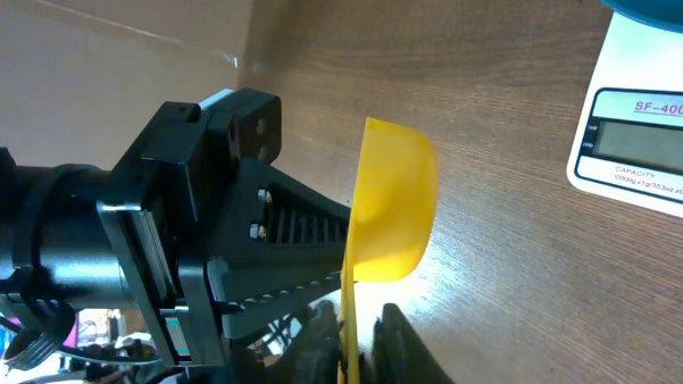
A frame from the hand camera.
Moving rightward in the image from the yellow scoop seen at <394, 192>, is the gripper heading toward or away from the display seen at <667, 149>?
toward
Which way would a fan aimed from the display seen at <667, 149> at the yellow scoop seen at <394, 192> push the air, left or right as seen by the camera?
left
